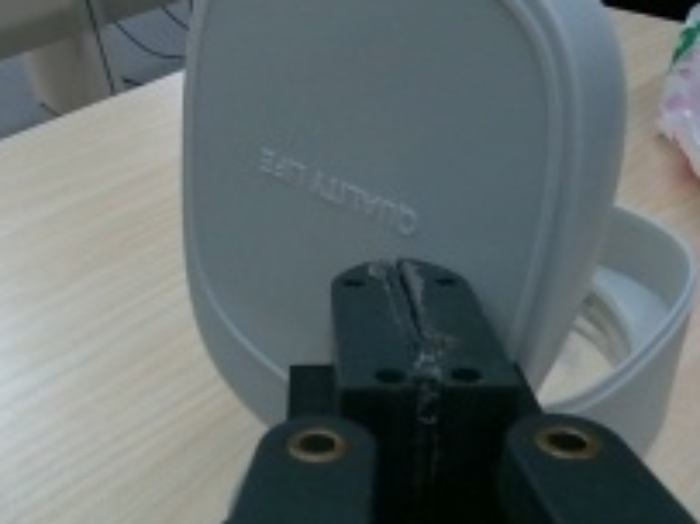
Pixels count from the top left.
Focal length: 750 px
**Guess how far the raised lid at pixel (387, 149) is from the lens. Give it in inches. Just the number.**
4.7

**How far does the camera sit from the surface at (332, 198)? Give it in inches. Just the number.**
5.3

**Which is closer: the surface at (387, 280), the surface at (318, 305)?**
surface at (387, 280)

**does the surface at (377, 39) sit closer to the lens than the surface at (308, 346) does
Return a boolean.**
True

